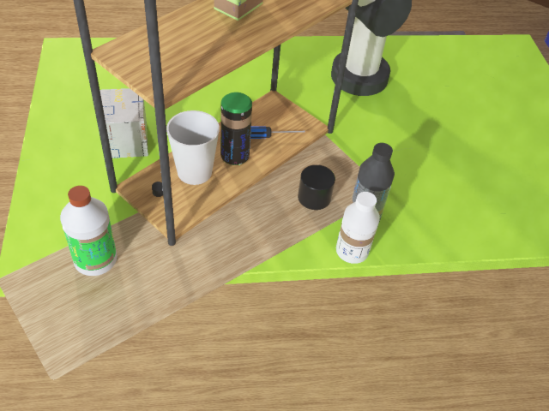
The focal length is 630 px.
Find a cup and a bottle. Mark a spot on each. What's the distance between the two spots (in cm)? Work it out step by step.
Cup: pixel (196, 156), depth ≈ 104.8 cm
Bottle: pixel (88, 232), depth ≈ 90.8 cm
Offset in the image plane ≈ 18.3 cm
Depth offset = 104.8 - 90.8 = 14.0 cm
Distance = sqrt(offset in the image plane^2 + depth offset^2) = sqrt(18.3^2 + 14.0^2) = 23.0 cm
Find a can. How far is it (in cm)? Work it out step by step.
Location: (235, 128)
Opposite edges: (220, 128), (250, 128)
Apparent span = 250 - 220 = 30 px
Physical span ≈ 5.2 cm
Depth = focal length * physical span / apparent span = 630 * 5.2 / 30 = 109.2 cm
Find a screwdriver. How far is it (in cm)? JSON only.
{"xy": [266, 132], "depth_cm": 118.8}
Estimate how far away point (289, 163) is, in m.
1.177
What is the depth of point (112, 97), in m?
1.132
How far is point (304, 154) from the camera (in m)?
1.195
